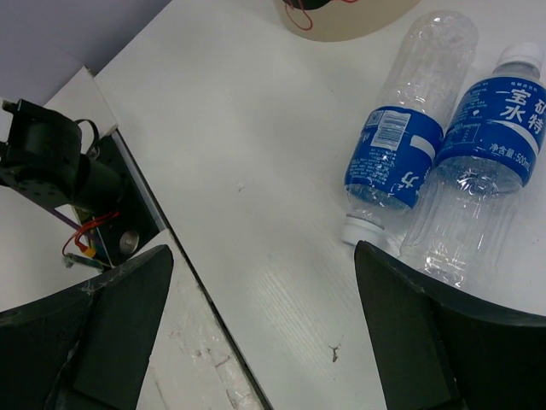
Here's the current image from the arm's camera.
The bottle at pixel 403,132 lies ahead of the gripper tips, along the gripper axis, by 12.5 cm.
To line up with the bottle at pixel 403,132, the gripper must shift right.
